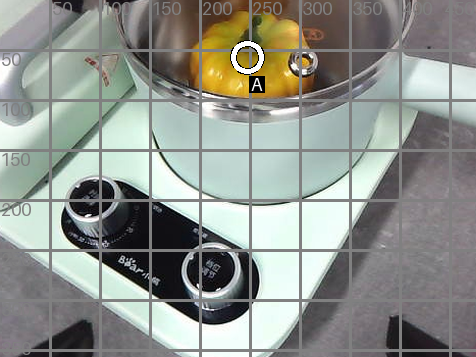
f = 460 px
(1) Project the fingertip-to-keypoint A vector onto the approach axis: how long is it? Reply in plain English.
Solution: 18.6 cm forward.
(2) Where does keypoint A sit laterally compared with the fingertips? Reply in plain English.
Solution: 0.5 cm to the right to line up with keypoint A.
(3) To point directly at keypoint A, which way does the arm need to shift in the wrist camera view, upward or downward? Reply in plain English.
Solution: The gripper should go up.
